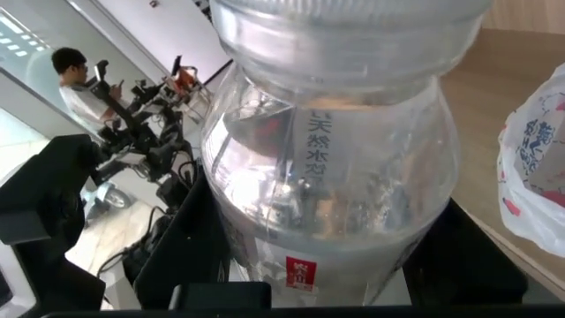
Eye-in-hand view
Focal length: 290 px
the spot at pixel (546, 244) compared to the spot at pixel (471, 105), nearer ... the spot at pixel (546, 244)
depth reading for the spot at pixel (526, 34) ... 73.2 centimetres
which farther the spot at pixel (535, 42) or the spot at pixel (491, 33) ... the spot at pixel (491, 33)
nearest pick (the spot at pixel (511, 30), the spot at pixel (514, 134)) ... the spot at pixel (514, 134)
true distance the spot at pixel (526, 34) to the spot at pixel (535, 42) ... 5.0 centimetres
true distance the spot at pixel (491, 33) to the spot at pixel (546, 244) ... 69.6 centimetres
